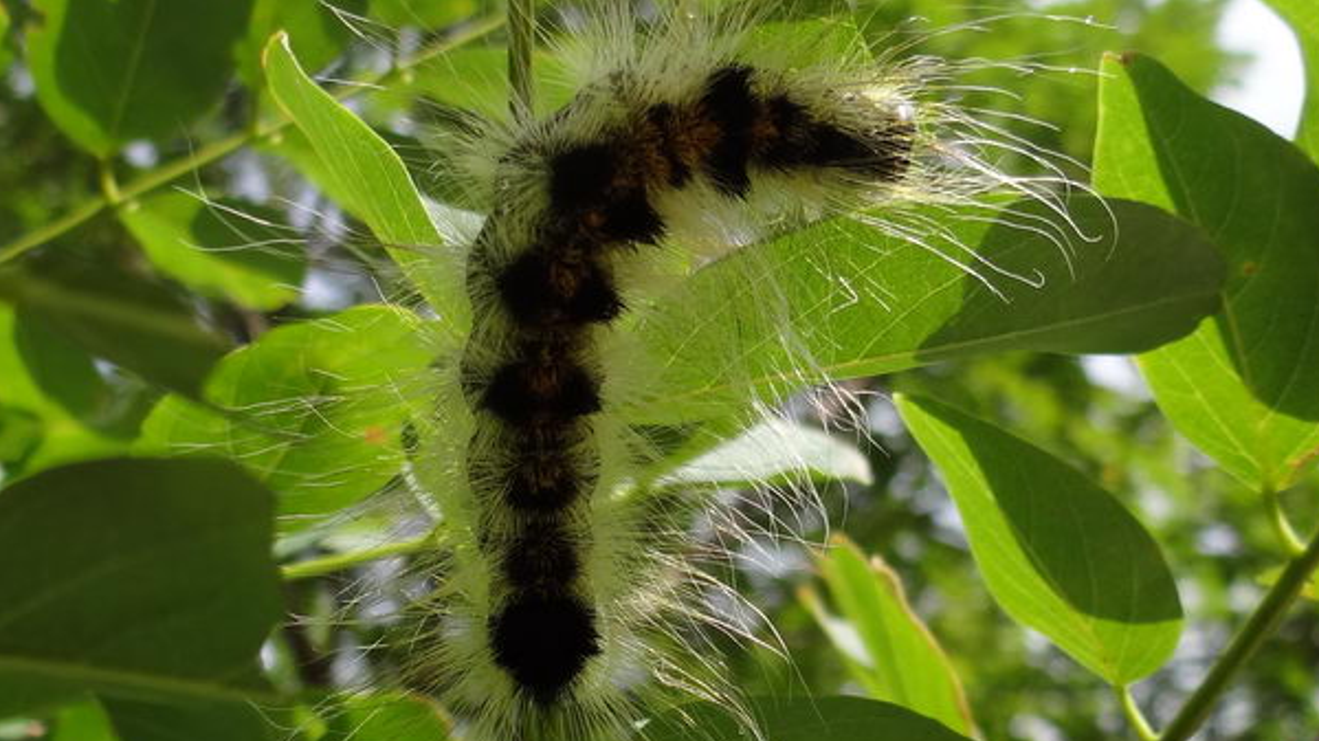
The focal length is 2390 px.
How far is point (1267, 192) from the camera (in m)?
0.12
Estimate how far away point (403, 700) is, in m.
0.13
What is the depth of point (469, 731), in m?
0.14
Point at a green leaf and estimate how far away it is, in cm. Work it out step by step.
Location: (922, 300)
Opposite edges: (645, 344), (1212, 251)
Size in the image = sqrt((1212 - 645)^2 + (344 - 251)^2) = 575 px
Real size ≈ 2.9 cm
Distance = focal length * real size / size in the image = 2390 * 2.9 / 575 = 12.1 cm
